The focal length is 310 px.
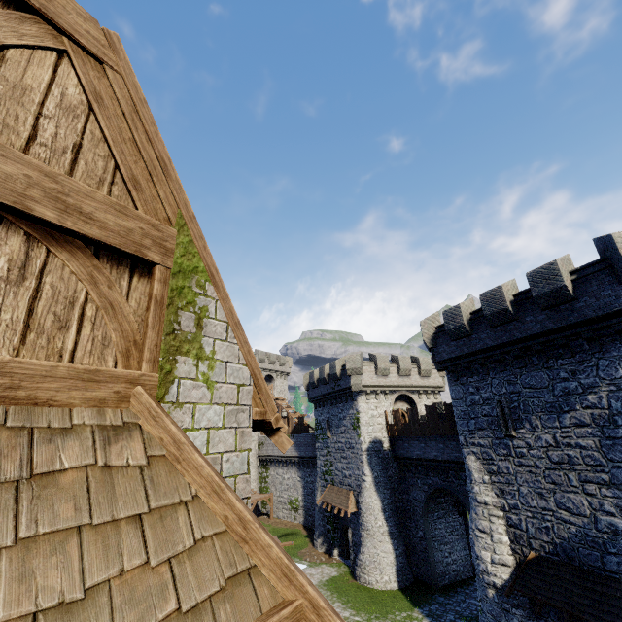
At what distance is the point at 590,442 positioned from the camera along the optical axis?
12.3m

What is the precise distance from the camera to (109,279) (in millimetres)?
2248

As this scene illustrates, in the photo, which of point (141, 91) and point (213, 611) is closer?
point (213, 611)

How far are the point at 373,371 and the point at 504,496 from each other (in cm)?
1434

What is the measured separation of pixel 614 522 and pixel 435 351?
10086mm

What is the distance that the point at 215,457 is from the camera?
2.47 meters

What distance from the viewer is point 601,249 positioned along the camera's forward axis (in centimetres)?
1225

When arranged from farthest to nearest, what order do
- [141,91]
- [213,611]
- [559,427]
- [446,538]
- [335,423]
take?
[335,423], [446,538], [559,427], [141,91], [213,611]

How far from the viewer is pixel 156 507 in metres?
1.74

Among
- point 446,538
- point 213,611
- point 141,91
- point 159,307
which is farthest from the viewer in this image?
point 446,538

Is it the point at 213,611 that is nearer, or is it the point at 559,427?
the point at 213,611

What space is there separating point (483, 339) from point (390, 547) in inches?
705

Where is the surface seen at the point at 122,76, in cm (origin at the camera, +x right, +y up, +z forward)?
(-162, 202, 268)

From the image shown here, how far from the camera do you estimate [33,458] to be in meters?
1.52

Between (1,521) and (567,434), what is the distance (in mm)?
17326

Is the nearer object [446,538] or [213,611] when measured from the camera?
[213,611]

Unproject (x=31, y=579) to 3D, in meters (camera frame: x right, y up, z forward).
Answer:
(-1.09, -1.05, 1.22)

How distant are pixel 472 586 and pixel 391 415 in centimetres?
1251

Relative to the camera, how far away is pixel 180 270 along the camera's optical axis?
8.69 ft

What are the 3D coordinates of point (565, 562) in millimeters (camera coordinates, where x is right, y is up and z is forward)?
(10317, -10199, 12625)

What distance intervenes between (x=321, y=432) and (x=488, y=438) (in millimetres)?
20081

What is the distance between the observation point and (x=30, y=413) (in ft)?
5.37

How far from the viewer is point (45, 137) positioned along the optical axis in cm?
215
